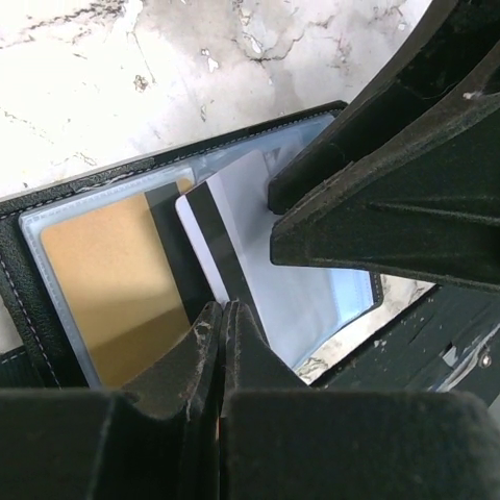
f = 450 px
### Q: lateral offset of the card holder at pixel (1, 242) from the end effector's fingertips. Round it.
left 6 cm

